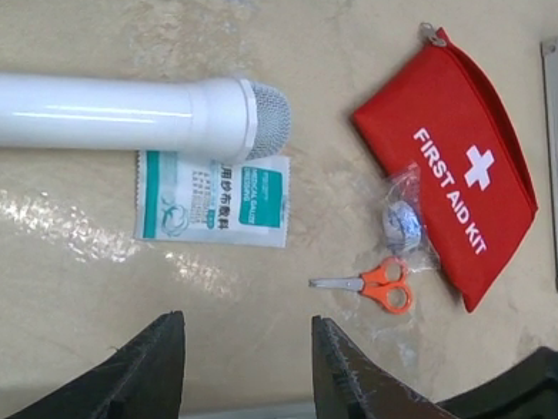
Q: The teal packet near (x=213, y=197) is how far from the white tube near (x=40, y=111)? Say it as you would aloud.
A: Eleven centimetres.
Q: Of the teal packet near (x=213, y=197) and the white tube near (x=40, y=111), which one is farther from the camera?
A: The teal packet.
Q: Is the surface at (x=423, y=127) or the surface at (x=164, y=228) the nearer one?
A: The surface at (x=164, y=228).
Q: How far away from the viewer does the surface at (x=481, y=325) sit? Say it as you would aloud.
A: Forty-seven centimetres.
